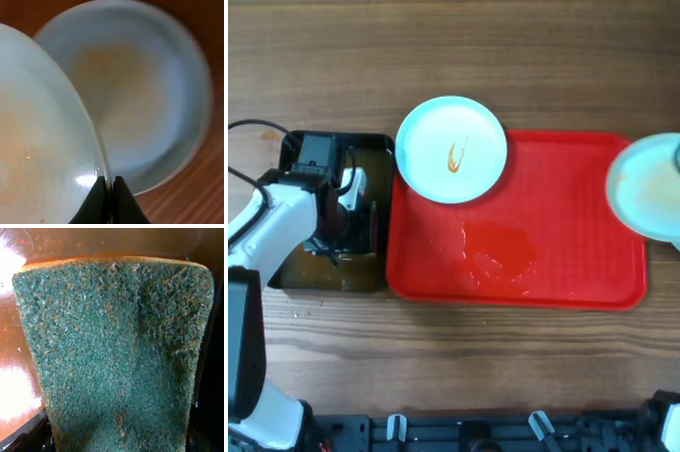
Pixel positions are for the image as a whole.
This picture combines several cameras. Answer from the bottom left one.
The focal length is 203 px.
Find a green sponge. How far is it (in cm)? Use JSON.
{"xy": [116, 352], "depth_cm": 7.2}
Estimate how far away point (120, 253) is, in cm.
7.4
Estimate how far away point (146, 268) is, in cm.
6.1
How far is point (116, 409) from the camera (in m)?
0.078
